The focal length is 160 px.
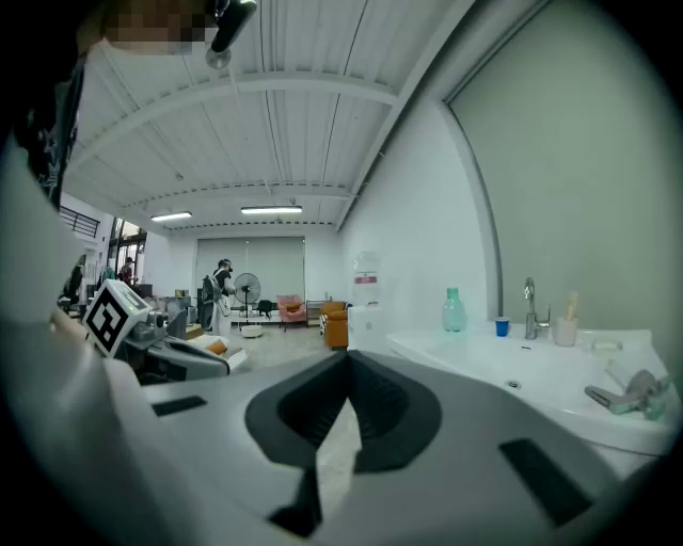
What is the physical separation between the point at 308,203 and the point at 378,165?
5.919ft

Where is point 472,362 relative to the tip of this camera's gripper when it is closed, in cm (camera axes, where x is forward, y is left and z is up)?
(28.3, -40.8, -24.3)

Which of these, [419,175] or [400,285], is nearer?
[419,175]

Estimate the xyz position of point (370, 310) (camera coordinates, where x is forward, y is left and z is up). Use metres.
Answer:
(1.319, -0.209, -0.352)

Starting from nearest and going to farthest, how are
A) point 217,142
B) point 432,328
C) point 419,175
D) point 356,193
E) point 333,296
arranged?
1. point 432,328
2. point 419,175
3. point 217,142
4. point 356,193
5. point 333,296

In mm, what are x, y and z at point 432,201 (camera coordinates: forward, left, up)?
(1106, -674, 532)

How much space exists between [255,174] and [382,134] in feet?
6.75

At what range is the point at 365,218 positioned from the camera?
2.59 meters

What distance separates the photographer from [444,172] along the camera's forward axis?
95.3cm

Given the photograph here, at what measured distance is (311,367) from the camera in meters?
0.08

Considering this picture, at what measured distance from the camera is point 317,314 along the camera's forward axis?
4.00 m

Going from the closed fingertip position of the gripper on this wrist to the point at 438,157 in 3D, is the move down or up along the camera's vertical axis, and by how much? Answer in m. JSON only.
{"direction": "up", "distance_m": 0.914}

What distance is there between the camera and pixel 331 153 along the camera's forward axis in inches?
78.36

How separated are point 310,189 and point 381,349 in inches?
109.08

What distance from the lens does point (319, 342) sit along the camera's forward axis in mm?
2800

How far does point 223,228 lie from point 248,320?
2.69m

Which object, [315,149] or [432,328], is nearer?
[432,328]

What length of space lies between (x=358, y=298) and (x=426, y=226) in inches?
33.05

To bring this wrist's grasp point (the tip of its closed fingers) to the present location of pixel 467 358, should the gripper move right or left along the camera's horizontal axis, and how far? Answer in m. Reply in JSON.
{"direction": "right", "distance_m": 0.413}

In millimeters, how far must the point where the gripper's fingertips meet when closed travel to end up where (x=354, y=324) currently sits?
1257

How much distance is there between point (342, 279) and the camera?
428.9 cm

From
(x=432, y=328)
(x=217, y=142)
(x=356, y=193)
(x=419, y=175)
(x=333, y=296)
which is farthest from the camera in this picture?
(x=333, y=296)

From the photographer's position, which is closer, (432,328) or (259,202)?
(432,328)

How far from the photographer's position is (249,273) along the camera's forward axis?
378.2cm

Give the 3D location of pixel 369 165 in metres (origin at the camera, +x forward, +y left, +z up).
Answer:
(2.019, -0.334, 1.459)

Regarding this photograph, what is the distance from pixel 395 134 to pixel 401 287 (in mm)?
1789

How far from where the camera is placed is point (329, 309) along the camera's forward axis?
3714mm
